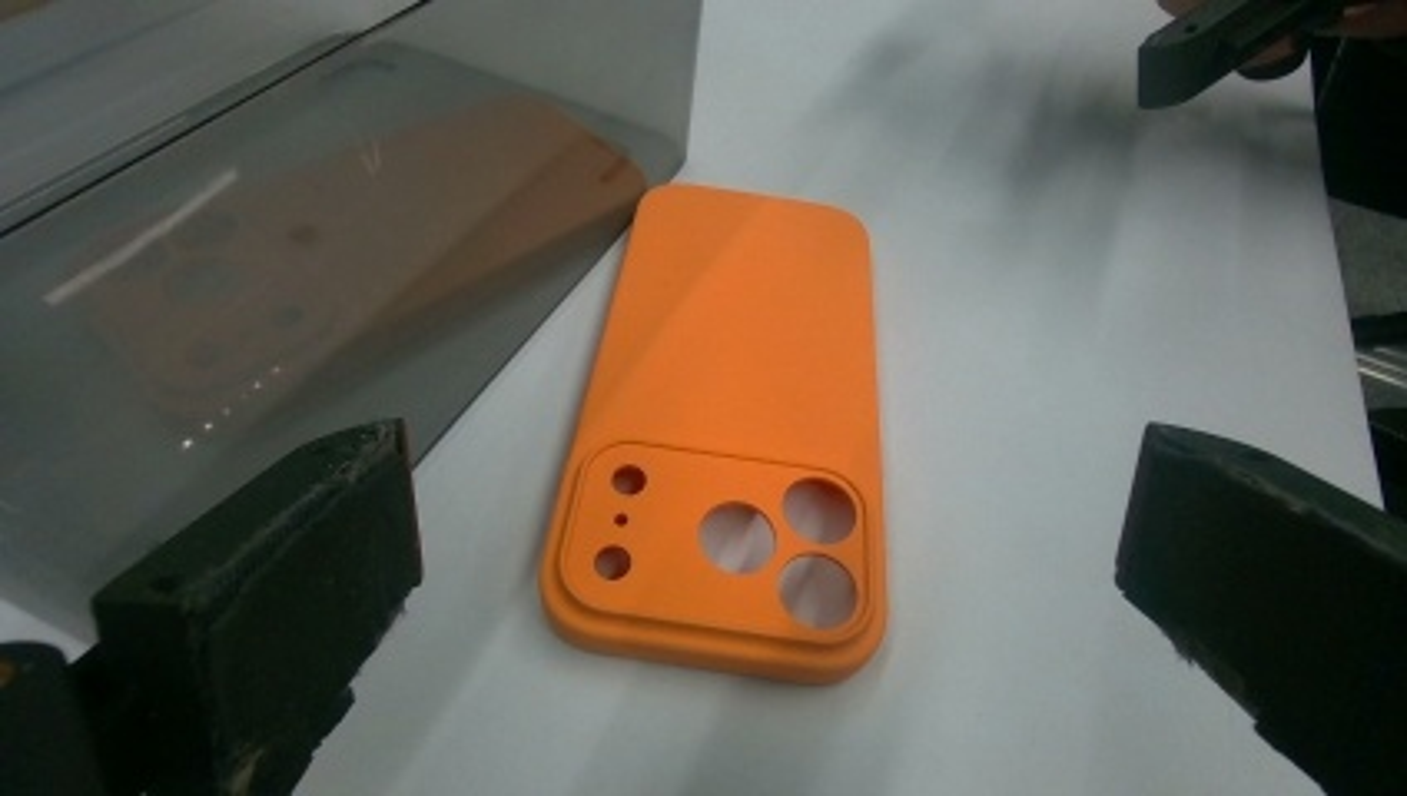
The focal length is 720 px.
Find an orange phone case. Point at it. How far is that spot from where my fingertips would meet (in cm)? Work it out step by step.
Where the fingertips would meet: pixel (765, 446), depth: about 11.4 cm
Orange phone case: pixel (665, 572), depth: about 15.2 cm
Forward = object depth - fingertip depth = 15.2 - 11.4 = 3.8 cm
Right of the fingertips: about -1.8 cm
Down from the fingertips: about 2.9 cm
Distance = sqrt(forward^2 + right^2 + down^2) = sqrt(3.8^2 + (-1.8)^2 + 2.9^2) = 5.1 cm
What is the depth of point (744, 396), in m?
0.185
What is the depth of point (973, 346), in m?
0.220
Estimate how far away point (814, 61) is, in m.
0.323
